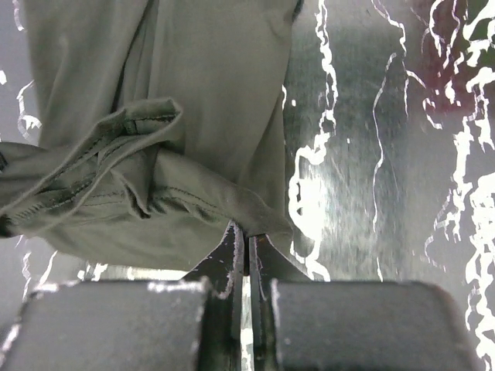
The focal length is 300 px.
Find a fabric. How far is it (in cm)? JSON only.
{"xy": [160, 148], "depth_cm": 19.8}
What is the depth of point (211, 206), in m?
0.167
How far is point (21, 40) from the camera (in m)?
0.243
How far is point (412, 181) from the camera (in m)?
0.227
